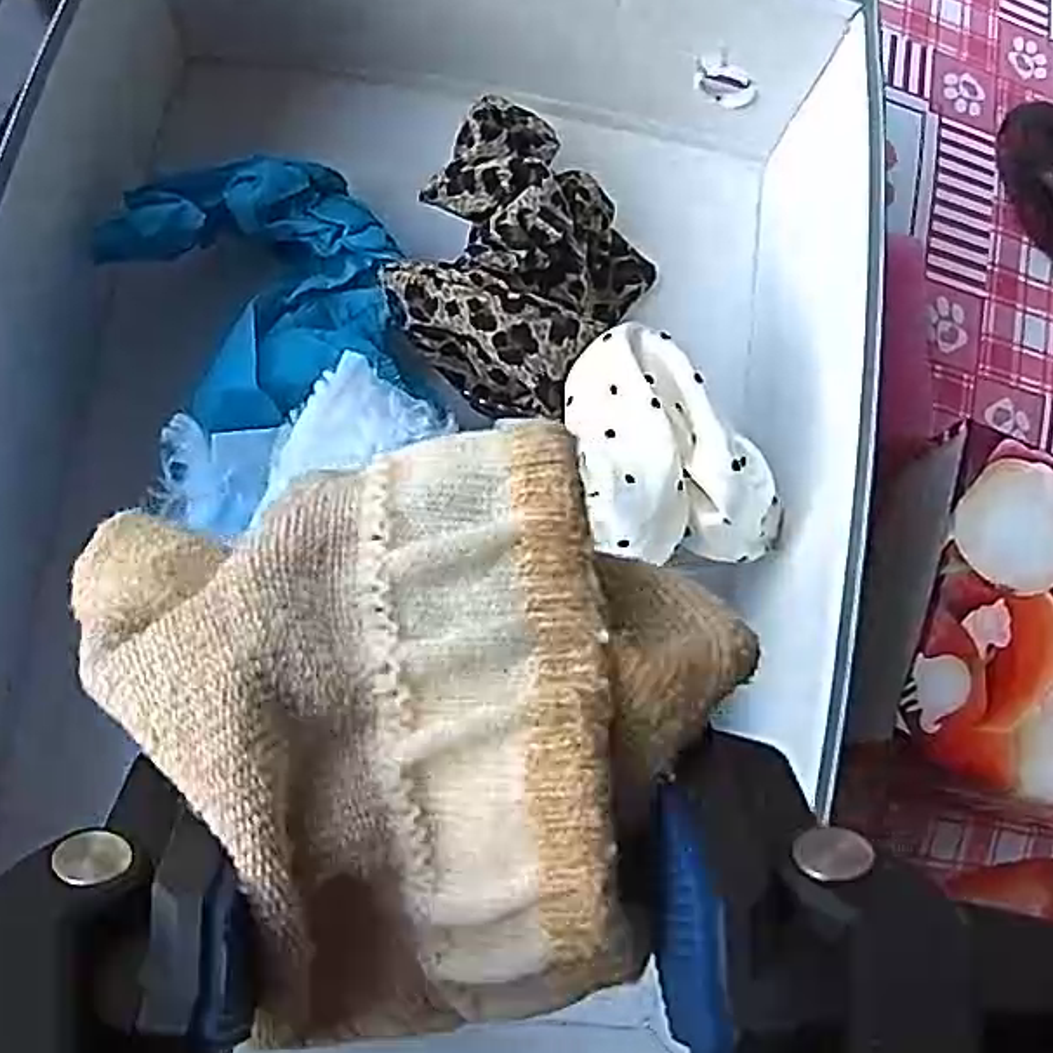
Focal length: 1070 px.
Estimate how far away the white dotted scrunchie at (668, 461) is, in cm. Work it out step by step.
Actual size ≈ 5.6 cm
Edges: (640, 324), (695, 558)
Apparent size = √((695 - 640)² + (558 - 324)²) = 240 px
Distance = focal length · actual size / apparent size = 1070 · 5.6 / 240 = 25.0 cm
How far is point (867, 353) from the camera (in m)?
0.227
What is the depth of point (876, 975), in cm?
6.3
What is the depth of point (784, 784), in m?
0.089
